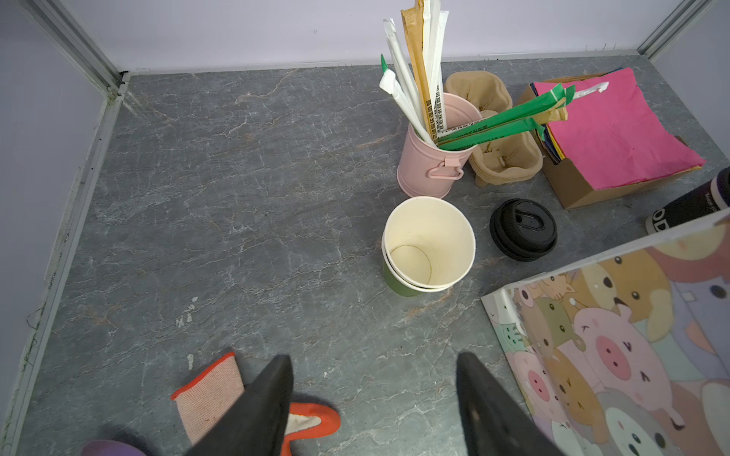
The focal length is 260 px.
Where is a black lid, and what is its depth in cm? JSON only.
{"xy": [523, 229], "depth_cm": 36.0}
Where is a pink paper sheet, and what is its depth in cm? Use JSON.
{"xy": [616, 133], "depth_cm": 42.4}
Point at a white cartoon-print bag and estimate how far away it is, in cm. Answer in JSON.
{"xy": [616, 343], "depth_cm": 18.8}
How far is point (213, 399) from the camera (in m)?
0.274
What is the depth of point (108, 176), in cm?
39.4
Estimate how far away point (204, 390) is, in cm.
27.7
